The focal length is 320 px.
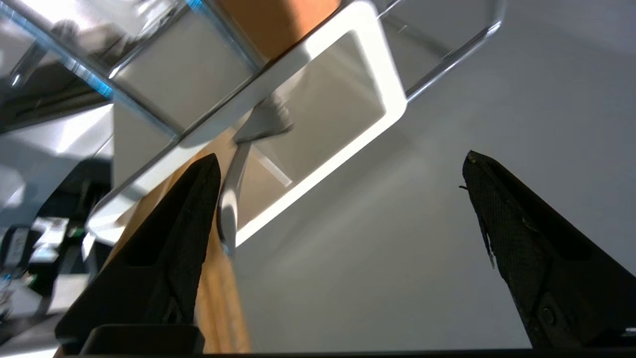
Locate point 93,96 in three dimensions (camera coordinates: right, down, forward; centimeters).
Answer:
(-28.0, -10.7, 39.8)

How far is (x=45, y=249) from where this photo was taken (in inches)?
20.61

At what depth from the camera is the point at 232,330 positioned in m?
0.157

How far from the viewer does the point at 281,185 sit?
19.2 cm

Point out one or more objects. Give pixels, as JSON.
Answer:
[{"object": "white cutlery caddy", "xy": [392, 94]}]

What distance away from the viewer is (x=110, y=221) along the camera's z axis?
0.478 feet

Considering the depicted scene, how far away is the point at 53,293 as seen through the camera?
1.859 ft

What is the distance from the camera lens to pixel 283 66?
0.443 ft

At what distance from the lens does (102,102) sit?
0.402 meters

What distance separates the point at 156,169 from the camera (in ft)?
0.460
